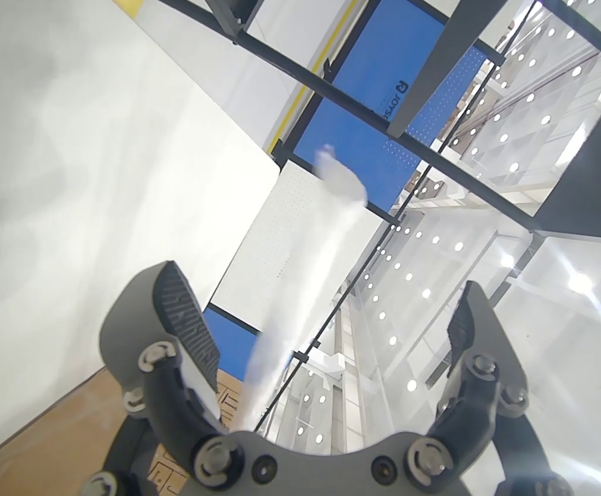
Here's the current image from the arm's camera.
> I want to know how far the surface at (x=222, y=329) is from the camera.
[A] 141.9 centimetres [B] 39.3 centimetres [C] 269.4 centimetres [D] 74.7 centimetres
[C]
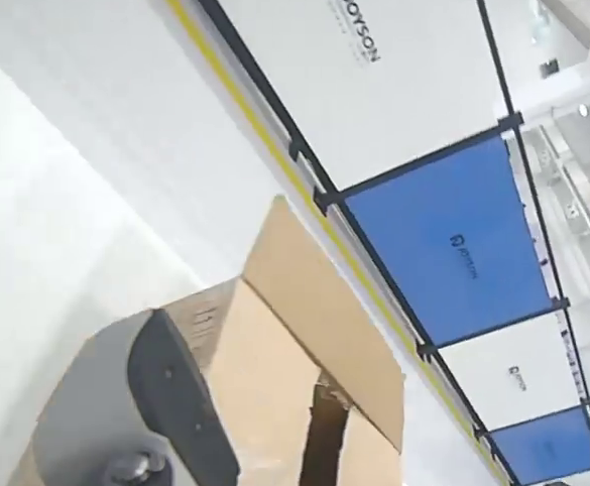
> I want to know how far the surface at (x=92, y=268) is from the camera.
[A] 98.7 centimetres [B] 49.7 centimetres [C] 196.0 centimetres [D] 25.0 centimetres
[B]
